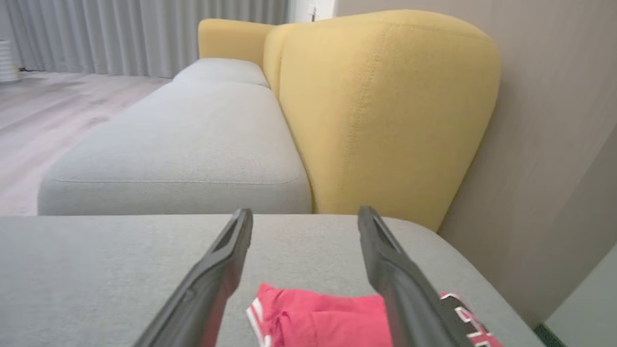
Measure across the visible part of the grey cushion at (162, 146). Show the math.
Actual size ≈ 50.3 cm
Opposite edges: (75, 147), (294, 146)
Size in pixels = √((294 − 75)² + (147 − 146)²) = 219 px
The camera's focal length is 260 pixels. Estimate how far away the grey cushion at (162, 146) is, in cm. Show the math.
Depth = focal length × actual size / size in pixels = 260 × 50.3 / 219 = 59.7 cm
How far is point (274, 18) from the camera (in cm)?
312.7
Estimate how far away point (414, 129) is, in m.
0.476
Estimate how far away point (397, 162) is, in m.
0.507
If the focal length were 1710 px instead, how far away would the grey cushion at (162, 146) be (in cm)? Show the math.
Depth = focal length × actual size / size in pixels = 1710 × 50.3 / 219 = 392.8 cm
